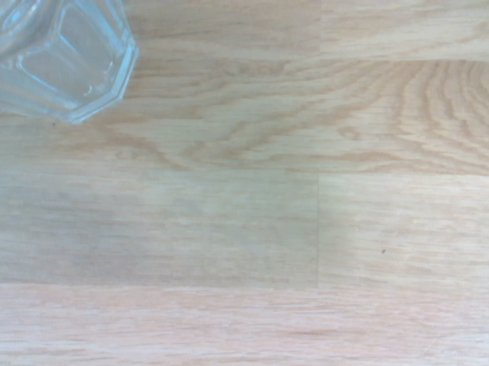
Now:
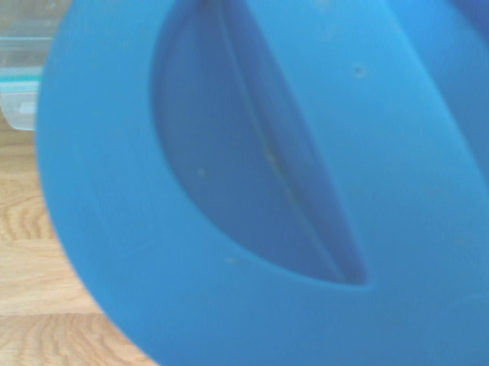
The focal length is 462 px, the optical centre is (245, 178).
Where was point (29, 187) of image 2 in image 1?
out of view
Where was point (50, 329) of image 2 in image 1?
[436, 84]
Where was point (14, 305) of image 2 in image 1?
[378, 47]
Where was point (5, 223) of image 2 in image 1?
out of view
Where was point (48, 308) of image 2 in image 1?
[430, 53]
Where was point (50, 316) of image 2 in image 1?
[434, 64]
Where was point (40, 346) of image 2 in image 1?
[422, 107]
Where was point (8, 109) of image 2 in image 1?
out of view
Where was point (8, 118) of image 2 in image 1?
out of view
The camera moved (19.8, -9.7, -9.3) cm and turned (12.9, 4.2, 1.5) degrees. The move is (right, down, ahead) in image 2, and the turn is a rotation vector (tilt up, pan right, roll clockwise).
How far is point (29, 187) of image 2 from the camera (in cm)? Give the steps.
Match in image 1: out of view, so can't triangulate
Estimated depth: about 33.7 cm
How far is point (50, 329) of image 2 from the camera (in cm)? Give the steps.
Match in image 1: (436, 84)
Lens distortion: small
With the camera's turn undone = (436, 84) rotated by (-12.9, -4.2, -1.5) degrees = (393, 186)
Disparity in x = 393 - 50 = 343 px
Pixels from centre = 393 - 245 = 148 px
Depth = (focal length * move right - pixels from centre * move ahead) / disparity = (462 * 19.8 - 148 * (-9.3)) / 343 = (9147.6 - (-1376.4)) / 343 = 10524 / 343 = 30.7 cm
